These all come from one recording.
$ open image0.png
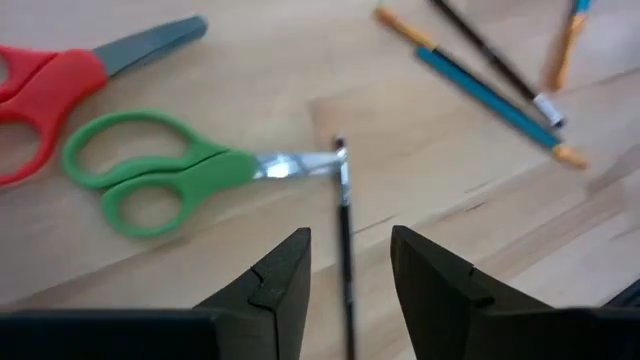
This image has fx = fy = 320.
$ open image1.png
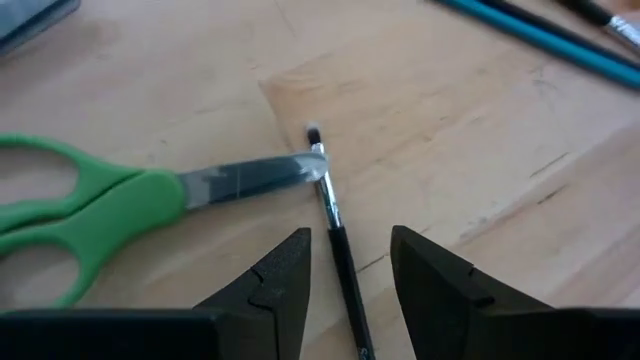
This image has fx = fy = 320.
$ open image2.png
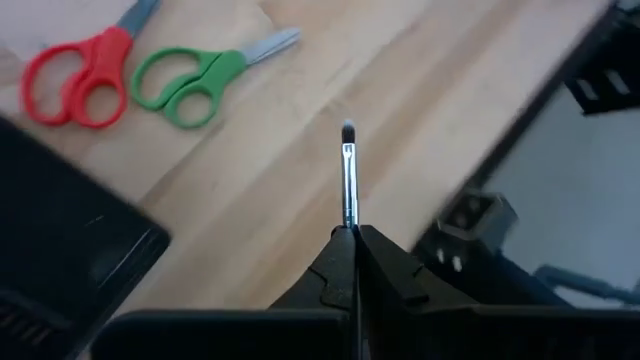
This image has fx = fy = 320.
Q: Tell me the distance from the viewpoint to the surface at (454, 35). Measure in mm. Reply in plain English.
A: 294 millimetres.
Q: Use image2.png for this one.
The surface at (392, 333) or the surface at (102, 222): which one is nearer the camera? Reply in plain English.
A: The surface at (392, 333) is closer.
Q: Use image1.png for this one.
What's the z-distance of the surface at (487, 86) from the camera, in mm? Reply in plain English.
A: Its depth is about 137 millimetres.
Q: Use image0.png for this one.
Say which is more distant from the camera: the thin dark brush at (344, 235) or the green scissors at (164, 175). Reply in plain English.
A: Farther: the thin dark brush
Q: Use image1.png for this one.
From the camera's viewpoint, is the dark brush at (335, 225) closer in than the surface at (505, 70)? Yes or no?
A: yes
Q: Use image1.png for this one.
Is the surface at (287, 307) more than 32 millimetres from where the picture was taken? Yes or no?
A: yes
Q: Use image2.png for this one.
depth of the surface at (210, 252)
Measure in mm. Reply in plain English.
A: About 238 millimetres.
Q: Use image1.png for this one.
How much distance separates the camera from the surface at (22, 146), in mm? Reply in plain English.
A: The camera is 94 millimetres from the surface at (22, 146).
